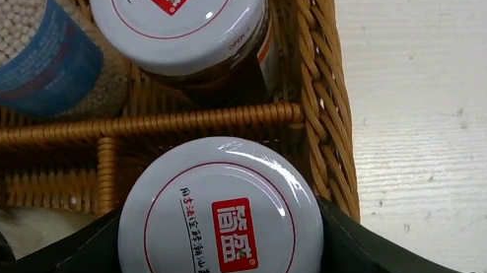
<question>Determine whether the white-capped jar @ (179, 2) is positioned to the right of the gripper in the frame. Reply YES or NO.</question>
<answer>NO</answer>
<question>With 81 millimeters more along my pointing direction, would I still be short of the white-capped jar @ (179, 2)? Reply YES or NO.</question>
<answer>NO</answer>
